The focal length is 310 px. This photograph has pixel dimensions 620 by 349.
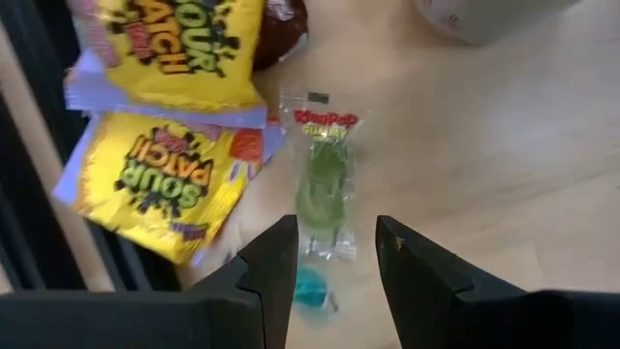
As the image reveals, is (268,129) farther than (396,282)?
Yes

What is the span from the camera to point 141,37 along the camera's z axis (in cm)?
11.0

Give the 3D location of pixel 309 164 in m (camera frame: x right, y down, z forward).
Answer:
(-0.001, -0.006, 0.148)

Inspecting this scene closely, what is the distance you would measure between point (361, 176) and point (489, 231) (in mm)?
64

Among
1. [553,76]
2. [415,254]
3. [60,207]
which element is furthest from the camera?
[60,207]

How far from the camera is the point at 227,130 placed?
0.468 ft

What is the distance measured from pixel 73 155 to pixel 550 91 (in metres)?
0.211

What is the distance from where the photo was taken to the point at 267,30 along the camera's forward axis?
12.0 cm

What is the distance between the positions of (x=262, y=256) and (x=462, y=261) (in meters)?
0.046

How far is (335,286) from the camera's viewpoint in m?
0.155

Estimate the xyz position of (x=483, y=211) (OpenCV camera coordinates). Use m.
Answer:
(0.079, 0.016, 0.143)

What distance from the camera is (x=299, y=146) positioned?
0.148 metres

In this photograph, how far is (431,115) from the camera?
13.9 centimetres

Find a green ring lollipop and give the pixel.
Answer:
(325,184)

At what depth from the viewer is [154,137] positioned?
137 millimetres

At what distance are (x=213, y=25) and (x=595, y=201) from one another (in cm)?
17.4

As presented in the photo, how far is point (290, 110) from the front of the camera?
14.6cm

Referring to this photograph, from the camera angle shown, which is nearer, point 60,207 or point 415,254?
point 415,254
